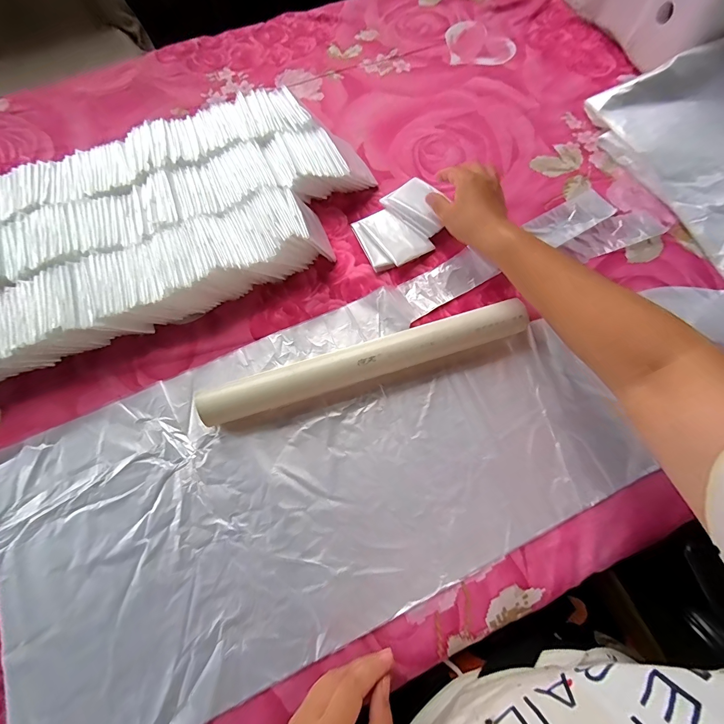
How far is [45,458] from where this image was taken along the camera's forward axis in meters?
0.366

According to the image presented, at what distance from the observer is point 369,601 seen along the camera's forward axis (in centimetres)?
32.2

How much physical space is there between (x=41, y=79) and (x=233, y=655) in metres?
1.362

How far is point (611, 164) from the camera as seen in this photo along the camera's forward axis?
499 mm

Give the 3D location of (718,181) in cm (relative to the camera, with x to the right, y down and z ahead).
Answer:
(45.0, -22.8, 44.4)

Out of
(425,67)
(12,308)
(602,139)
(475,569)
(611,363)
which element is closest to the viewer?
(611,363)

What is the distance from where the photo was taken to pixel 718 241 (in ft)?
1.426

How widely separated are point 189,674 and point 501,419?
0.372 m

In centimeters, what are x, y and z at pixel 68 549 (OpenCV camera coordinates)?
(-27.9, 17.9, 33.6)

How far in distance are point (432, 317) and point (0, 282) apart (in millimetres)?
484

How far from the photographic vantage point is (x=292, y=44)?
59.3 cm

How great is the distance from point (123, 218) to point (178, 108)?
0.829ft

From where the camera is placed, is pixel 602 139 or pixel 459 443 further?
pixel 602 139

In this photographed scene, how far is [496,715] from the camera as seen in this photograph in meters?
0.219

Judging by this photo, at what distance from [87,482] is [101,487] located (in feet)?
0.057

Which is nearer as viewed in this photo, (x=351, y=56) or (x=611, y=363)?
(x=611, y=363)

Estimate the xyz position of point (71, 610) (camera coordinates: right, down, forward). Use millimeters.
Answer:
(-266, 227, 323)

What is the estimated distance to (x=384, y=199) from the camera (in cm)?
46.1

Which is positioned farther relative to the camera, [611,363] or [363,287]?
[363,287]

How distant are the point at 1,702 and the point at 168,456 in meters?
0.226

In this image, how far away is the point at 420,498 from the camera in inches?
13.84

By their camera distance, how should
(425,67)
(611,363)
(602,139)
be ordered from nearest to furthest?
(611,363), (602,139), (425,67)

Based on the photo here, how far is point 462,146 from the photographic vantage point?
1.683 feet
